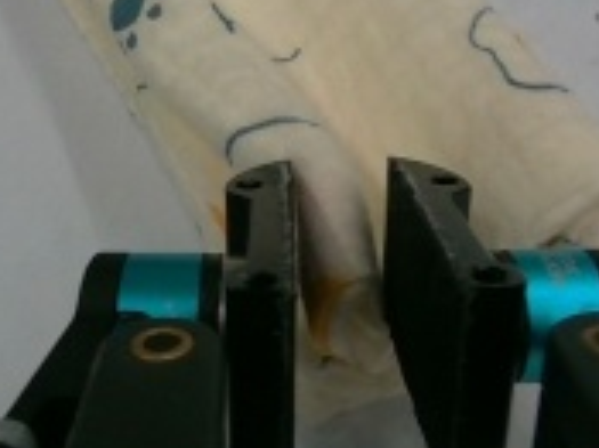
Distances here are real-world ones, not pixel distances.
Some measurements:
Straight-line distance, the spot at (29, 70) to the spot at (15, 203): 0.039 m.
The depth offset of the spot at (29, 70) relative to the spot at (193, 285) is 0.093 m.
The spot at (186, 234) has a depth from the camera of 0.137 m.
The camera is separated from the spot at (320, 87) by 0.141 m.
When the spot at (15, 203) and the spot at (429, 439) are compared by camera distance, the farther is the spot at (15, 203).
The z-distance from the camera to the spot at (354, 141) is 0.130 m.
The real-world distance between the spot at (193, 285) and the spot at (320, 87) is approximately 0.070 m.
